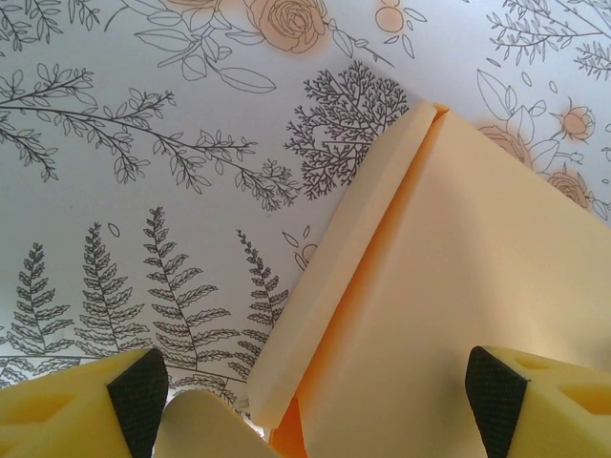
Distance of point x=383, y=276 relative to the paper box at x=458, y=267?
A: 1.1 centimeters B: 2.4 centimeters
B
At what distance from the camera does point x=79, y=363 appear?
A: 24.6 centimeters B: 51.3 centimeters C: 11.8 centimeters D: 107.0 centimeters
C
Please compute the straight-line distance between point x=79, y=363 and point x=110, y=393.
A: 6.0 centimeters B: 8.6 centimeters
A
